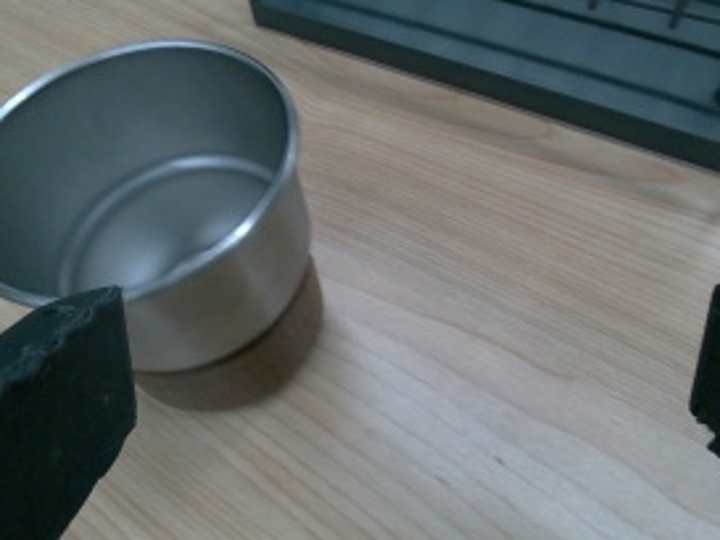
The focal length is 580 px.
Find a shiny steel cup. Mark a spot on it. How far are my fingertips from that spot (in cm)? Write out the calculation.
Where the fingertips would meet: at (408, 301), depth ≈ 11.2 cm
Shiny steel cup: at (125, 183), depth ≈ 17.2 cm
Ahead = object depth - fingertip depth = 17.2 - 11.2 = 6.0 cm
Right of the fingertips ≈ -8.0 cm
Down from the fingertips ≈ -3.2 cm
Distance = √(ahead² + right² + down²) = √(6.0² + (-8.0)² + (-3.2)²) = 10.5 cm
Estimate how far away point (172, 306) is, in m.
0.114
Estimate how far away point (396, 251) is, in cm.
20.6
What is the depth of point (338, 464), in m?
0.168
